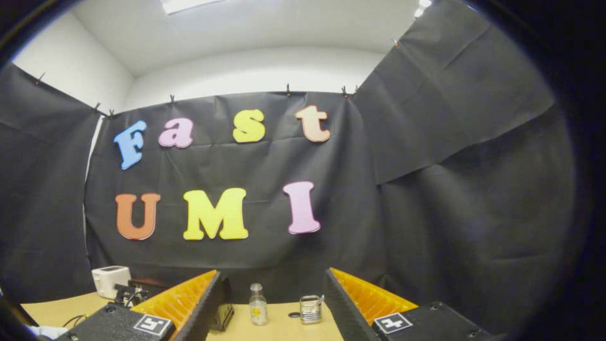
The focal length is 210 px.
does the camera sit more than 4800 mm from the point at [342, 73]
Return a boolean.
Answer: False
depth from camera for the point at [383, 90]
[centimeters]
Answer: 107.7 cm
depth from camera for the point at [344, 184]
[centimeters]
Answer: 114.4 cm
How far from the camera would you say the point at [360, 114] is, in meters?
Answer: 1.362 m
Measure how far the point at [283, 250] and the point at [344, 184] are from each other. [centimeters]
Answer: 52.9 cm
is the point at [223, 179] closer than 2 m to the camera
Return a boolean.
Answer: True
